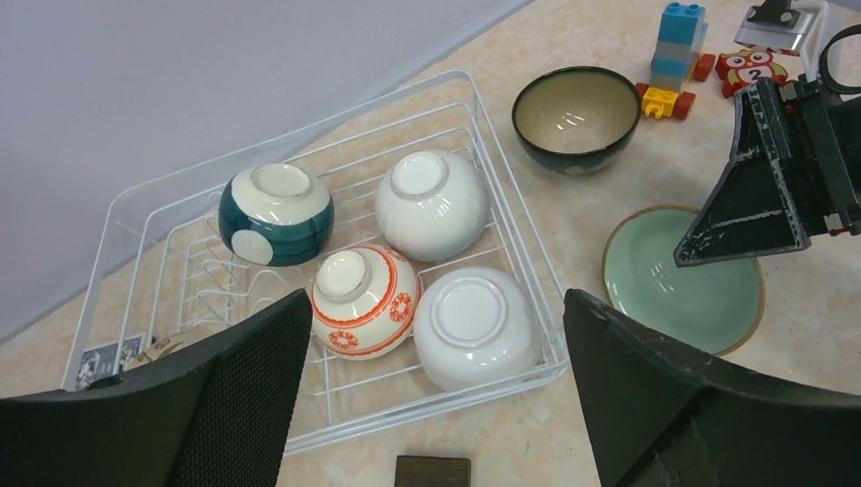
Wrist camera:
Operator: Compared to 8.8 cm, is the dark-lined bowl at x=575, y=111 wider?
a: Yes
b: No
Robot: a
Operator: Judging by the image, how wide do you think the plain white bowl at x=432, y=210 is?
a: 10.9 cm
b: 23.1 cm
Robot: a
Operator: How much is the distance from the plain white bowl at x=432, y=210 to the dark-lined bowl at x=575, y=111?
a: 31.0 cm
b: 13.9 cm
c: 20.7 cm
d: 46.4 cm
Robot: c
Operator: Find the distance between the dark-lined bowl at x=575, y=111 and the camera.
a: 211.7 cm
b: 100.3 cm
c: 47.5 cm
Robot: c
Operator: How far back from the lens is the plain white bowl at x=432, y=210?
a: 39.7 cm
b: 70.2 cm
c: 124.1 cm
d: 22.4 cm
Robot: a
